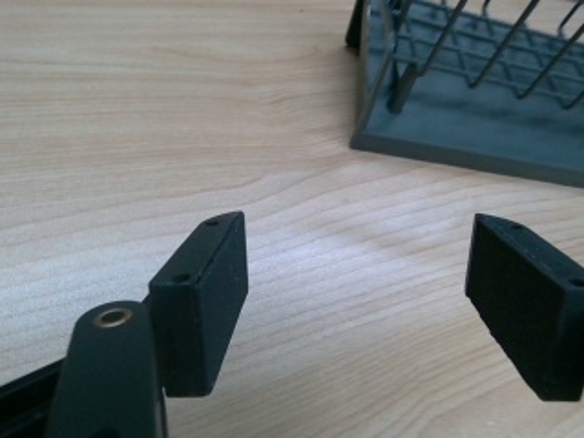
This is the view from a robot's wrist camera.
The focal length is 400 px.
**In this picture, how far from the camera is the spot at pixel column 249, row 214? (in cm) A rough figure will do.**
18

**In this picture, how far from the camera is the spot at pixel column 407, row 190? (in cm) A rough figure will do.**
20

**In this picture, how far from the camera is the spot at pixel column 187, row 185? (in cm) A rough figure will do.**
18

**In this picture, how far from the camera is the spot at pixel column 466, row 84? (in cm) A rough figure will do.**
22

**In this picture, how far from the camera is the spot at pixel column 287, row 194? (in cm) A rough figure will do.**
19

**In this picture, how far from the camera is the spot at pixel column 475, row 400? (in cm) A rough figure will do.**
15

